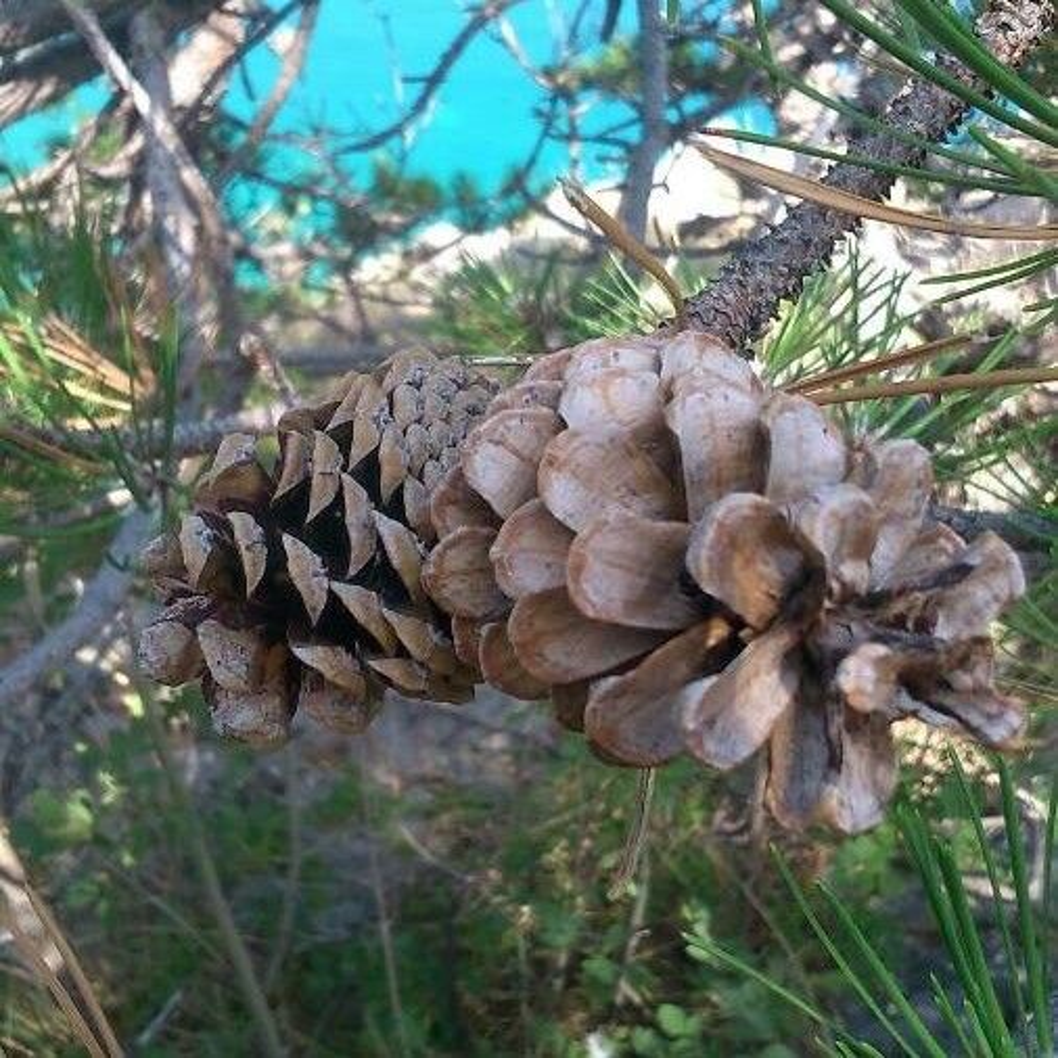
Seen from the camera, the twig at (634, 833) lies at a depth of 12.1 inches.
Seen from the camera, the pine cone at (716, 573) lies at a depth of 9.6 inches.
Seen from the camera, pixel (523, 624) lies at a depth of 10.2 inches.
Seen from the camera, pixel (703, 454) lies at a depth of 10.1 inches.
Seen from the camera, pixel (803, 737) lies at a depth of 9.8 inches.
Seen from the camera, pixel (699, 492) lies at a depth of 10.2 inches.
